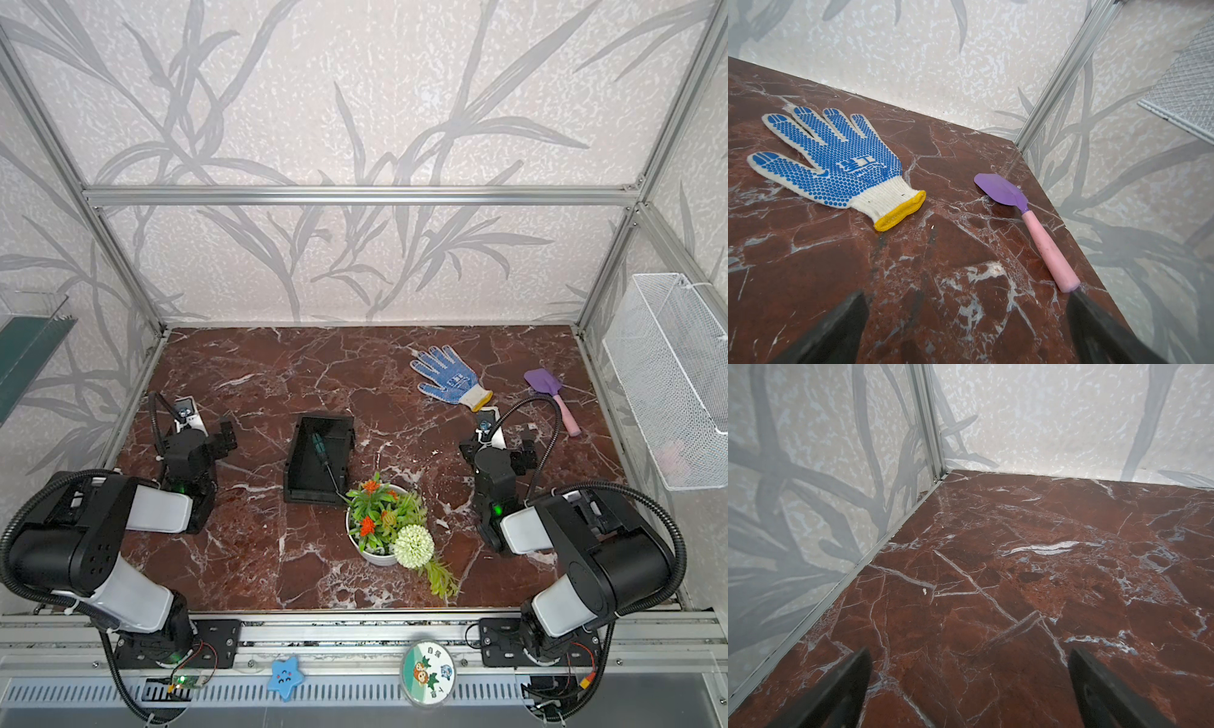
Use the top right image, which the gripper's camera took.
How far ahead along the tool axis is the blue-dotted work glove at (832,161) from the TCP (centimetres)?
Answer:
About 17.2 cm.
How far sideways must you move the gripper to be aligned with the blue-dotted work glove at (832,161) (centimetres)?
Answer:
Left: 15.8 cm.
